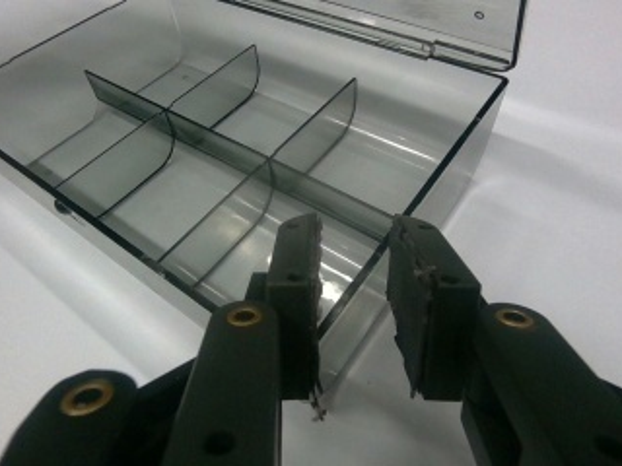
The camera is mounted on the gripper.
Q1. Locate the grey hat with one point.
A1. I can't tell, because I don't see any grey hat.

Q2. Find the box. Give the pixel, then the depth in centimetres.
A2. (195, 146), 18.7 cm

